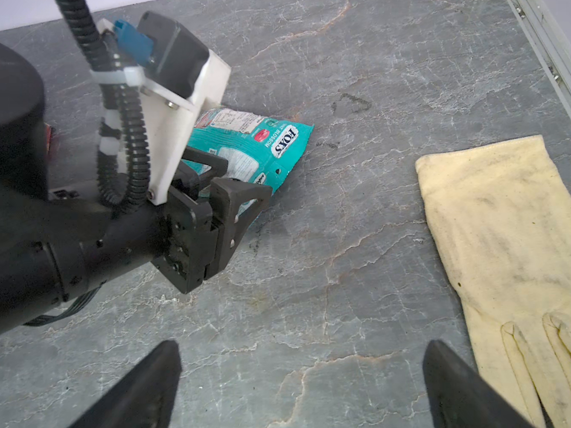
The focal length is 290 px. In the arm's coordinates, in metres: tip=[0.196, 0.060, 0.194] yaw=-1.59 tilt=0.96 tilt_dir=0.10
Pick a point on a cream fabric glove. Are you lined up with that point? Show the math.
Cream fabric glove: at (529, 257)
Spot straight below the gripper: (332, 354)
Error right in the image ≈ 0.179 m
Error up in the image ≈ 0.070 m
Image right, in the arm's axes = (cos(yaw), sin(yaw)) = (cos(-1.59), sin(-1.59)) = (-0.019, -1.000)
Image up, in the arm's axes = (-sin(yaw), cos(yaw)) = (1.000, -0.019)
Move = error right × image right + error up × image up = 0.179 × (-0.019, -1.000) + 0.070 × (1.000, -0.019) = (0.067, -0.180) m
Goal = tip + move = (0.196, 0.060) + (0.067, -0.180) = (0.263, -0.120) m
Distance to move = √(0.067² + (-0.180)²) = 0.192 m
Lined up (within 0.02 m)? 0.192 ≥ 0.02, so no
